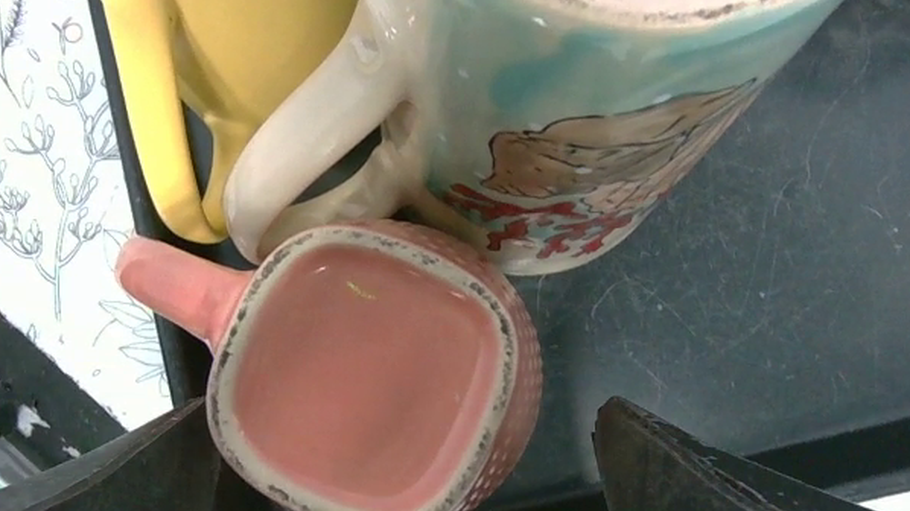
[INFO] forward distance from the gripper tips along the gripper's axis to the yellow mug at (215, 50): 6.8 cm
[INFO] forward distance from the gripper tips along the gripper's axis to the black tray at (825, 263): 6.9 cm
[INFO] lateral correction for the cream pictured mug at (582, 98): right 2.5 cm
[INFO] fingertip-to-small pink mug at (365, 380) distance: 3.9 cm
[INFO] the yellow mug at (215, 50) left or right of hand: left
[INFO] required lateral move for the black tray at (825, 263): right
